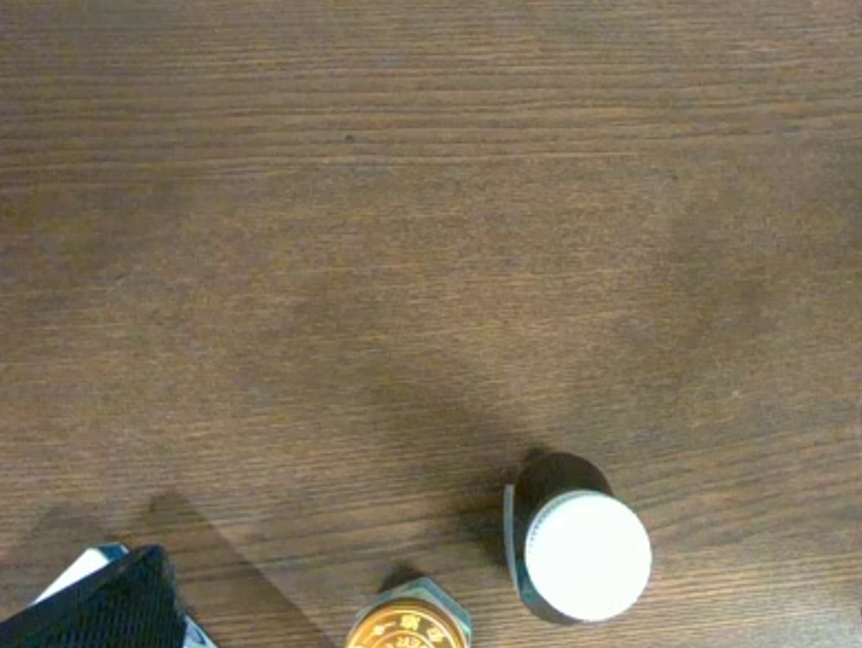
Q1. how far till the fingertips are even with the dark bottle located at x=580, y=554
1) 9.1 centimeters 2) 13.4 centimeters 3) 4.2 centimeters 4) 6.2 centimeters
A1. 4

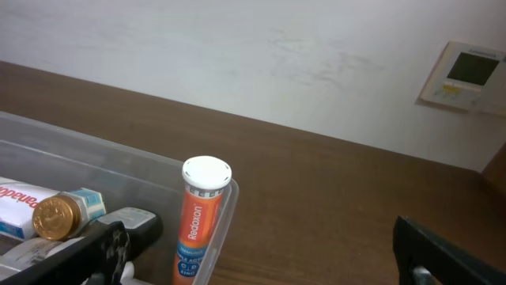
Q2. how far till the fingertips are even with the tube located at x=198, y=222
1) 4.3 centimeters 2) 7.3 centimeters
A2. 2

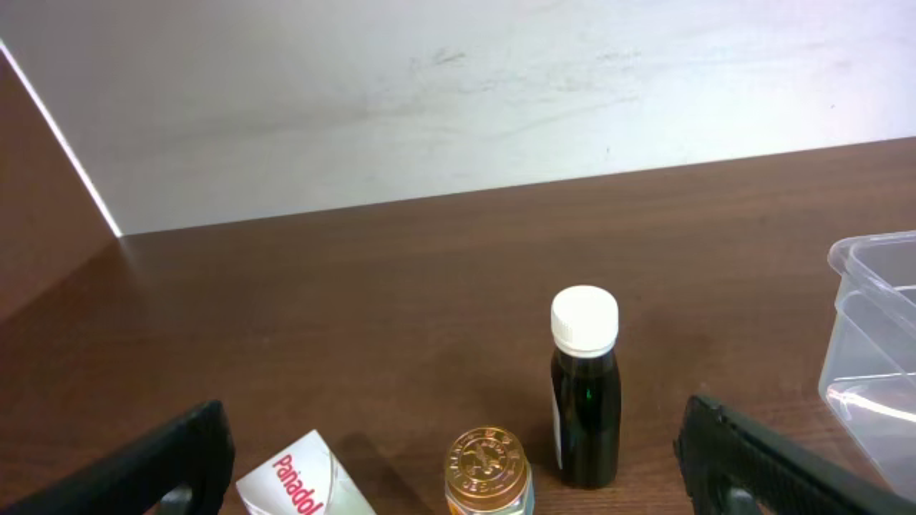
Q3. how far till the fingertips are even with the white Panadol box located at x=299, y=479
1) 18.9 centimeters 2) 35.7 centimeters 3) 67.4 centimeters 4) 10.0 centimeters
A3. 4

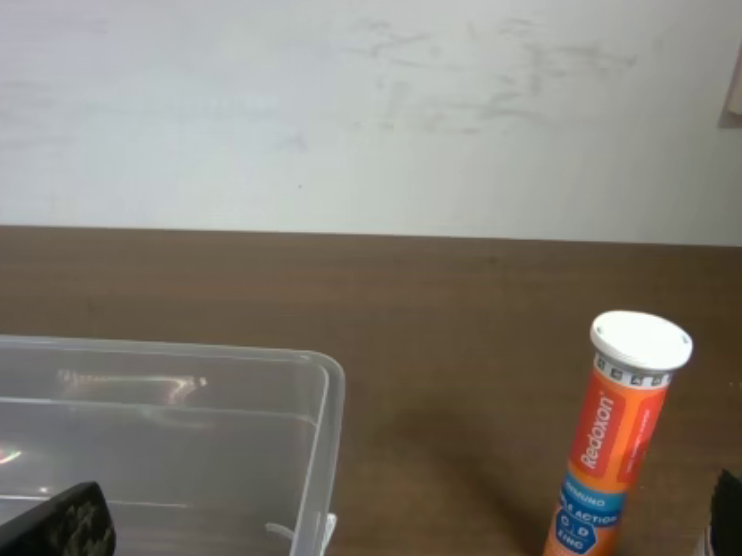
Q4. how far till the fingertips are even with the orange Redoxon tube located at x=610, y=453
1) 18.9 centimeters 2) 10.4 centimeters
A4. 2

